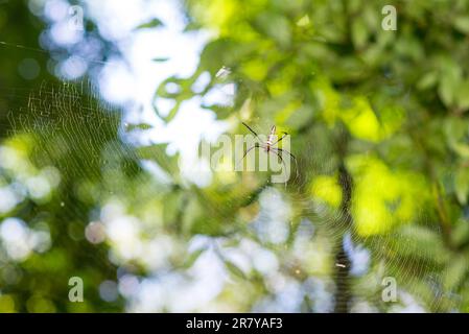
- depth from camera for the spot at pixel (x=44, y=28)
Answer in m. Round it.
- 1.5 m
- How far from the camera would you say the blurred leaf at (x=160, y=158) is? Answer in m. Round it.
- 1.4 m
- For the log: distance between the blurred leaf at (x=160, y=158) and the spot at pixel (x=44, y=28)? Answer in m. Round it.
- 0.3 m
